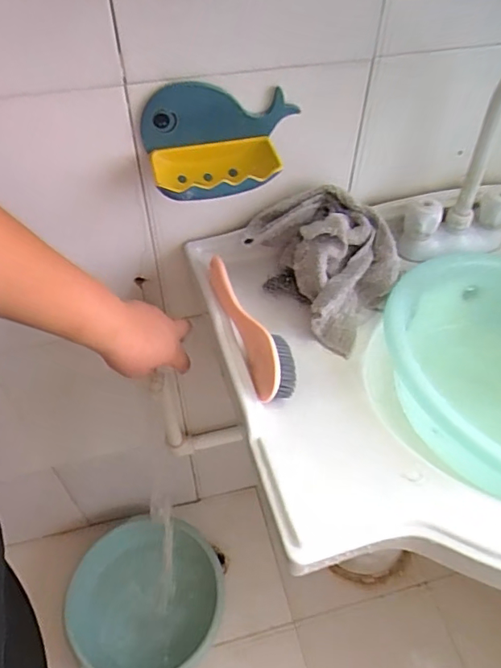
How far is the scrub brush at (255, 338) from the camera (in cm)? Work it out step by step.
Edges: (218, 256), (279, 399)
Physical size parallel to the image plane ≈ 16.2 cm
Size in pixels = sqrt((279 - 218)^2 + (399 - 256)^2) = 155 px
Focal length ≈ 510 px
Depth = focal length * physical size / size in pixels = 510 * 16.2 / 155 = 53.3 cm
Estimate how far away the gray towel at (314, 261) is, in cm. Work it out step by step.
Edges: (274, 203), (381, 308)
Physical size parallel to the image plane ≈ 16.8 cm
Size in pixels = sqrt((381 - 274)^2 + (308 - 203)^2) = 150 px
Depth = focal length * physical size / size in pixels = 510 * 16.8 / 150 = 57.1 cm
